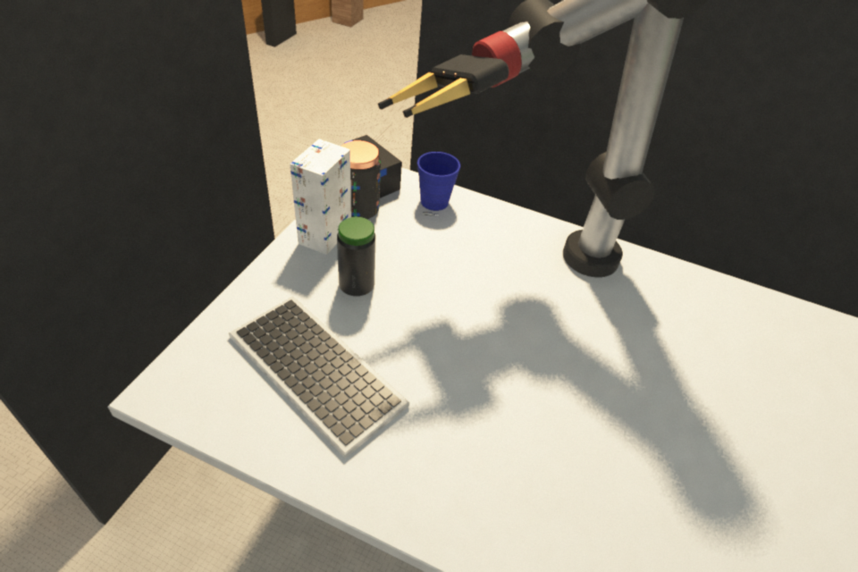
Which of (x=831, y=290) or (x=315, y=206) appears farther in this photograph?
(x=831, y=290)

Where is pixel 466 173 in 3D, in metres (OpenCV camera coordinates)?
(0.113, -0.333, 1.709)

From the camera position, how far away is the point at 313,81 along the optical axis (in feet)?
10.355

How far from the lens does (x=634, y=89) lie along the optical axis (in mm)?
886

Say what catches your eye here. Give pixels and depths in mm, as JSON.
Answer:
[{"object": "cup", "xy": [437, 185], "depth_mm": 1192}]

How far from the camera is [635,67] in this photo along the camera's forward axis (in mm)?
862

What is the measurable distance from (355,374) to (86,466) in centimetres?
81.9

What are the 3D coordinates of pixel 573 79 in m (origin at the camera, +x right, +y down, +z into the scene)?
(0.352, -0.504, 1.401)

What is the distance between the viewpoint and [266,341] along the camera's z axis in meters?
0.947

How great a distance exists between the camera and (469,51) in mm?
1463

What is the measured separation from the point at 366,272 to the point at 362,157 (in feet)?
0.813

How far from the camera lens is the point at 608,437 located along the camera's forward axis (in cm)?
89.6

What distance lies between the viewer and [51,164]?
96.8 cm

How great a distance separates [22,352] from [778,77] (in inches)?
62.75

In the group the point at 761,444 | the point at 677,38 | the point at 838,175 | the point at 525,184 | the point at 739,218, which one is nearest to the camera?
the point at 677,38

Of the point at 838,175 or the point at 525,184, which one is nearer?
the point at 838,175

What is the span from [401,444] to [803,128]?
3.672ft

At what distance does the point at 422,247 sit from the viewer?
116.7cm
